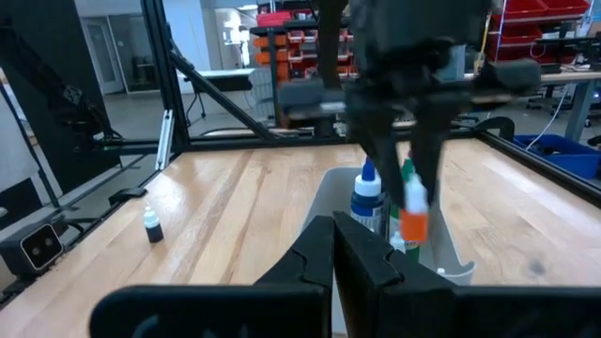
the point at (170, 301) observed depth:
3.6 centimeters.
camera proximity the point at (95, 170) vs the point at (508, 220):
The point at (508, 220).
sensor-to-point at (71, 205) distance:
230.6 centimeters.
